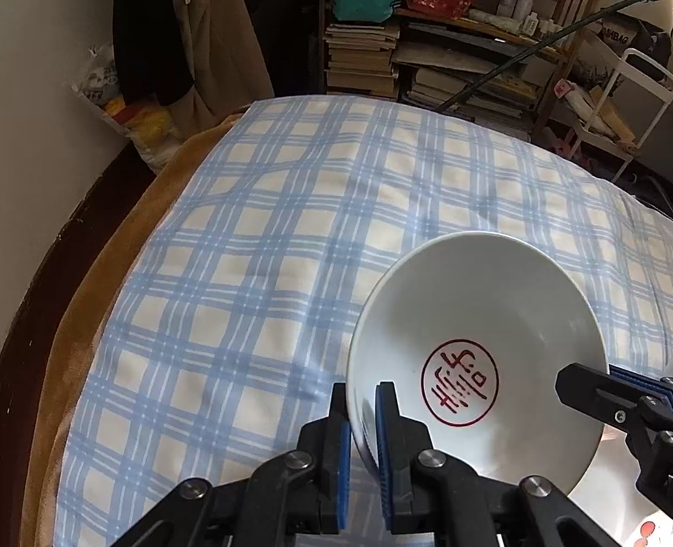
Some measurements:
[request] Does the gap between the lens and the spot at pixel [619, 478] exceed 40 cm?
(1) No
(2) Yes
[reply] 1
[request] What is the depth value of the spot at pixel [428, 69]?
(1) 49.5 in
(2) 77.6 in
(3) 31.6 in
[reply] 3
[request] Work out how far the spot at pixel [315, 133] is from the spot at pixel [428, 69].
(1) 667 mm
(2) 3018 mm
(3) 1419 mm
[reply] 1
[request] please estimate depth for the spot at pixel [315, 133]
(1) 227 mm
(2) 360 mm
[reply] 2
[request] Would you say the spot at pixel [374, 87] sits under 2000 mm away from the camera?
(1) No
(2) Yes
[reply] 2
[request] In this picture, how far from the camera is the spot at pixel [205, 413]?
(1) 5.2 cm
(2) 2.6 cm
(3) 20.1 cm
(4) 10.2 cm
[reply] 3
